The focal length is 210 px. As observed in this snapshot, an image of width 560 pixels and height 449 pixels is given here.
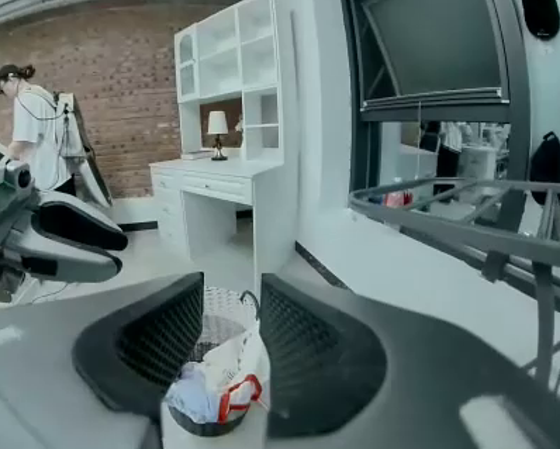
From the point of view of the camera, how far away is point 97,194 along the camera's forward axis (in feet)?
3.589

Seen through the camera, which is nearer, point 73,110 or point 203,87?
point 73,110

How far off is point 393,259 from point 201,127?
6.035ft

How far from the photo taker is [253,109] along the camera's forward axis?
1354 millimetres

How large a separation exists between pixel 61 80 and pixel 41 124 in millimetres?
1136

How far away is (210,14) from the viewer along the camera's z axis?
1.408 meters

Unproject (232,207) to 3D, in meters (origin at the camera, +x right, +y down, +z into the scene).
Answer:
(-0.419, -0.144, 1.888)

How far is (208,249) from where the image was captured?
1.723m

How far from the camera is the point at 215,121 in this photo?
1.372 metres

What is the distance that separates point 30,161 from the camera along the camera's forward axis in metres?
0.666

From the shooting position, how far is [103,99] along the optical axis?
132.4 cm

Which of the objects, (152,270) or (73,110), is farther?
(152,270)

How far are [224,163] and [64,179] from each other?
3.524ft

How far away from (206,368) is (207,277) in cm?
74.6

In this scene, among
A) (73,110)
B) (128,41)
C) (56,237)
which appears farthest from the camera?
(128,41)

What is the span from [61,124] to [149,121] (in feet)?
3.242

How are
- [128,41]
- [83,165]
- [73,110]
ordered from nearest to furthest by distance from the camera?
1. [73,110]
2. [83,165]
3. [128,41]

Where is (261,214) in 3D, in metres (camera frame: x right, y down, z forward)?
(-0.102, -0.052, 1.177)

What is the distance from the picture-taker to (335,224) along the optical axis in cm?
143.5

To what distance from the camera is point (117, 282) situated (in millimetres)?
1235

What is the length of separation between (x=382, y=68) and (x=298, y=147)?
797 mm

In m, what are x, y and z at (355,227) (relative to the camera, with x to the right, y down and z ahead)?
(0.469, 0.027, 1.369)

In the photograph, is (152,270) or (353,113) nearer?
(353,113)
